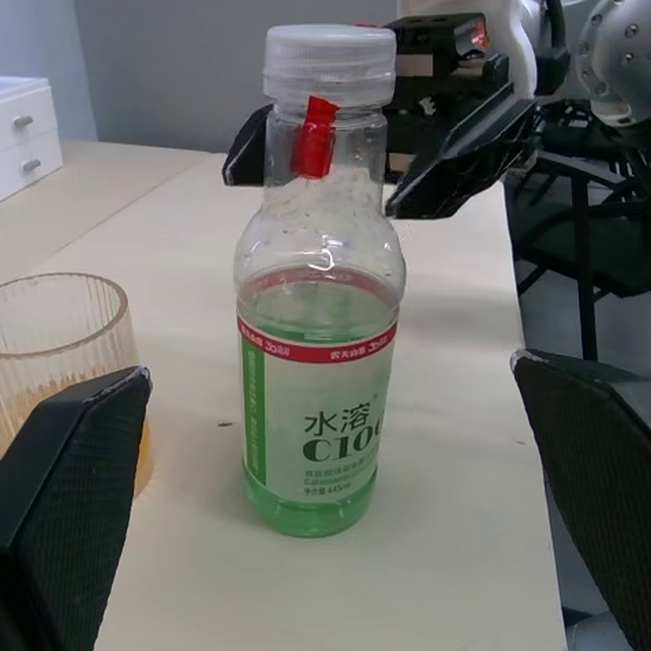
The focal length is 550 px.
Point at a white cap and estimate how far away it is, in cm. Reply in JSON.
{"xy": [341, 64], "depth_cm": 15.3}
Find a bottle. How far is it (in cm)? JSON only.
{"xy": [320, 273], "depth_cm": 17.8}
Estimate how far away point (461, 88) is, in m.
0.196
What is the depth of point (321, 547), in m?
0.231
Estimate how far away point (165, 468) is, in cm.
26.9
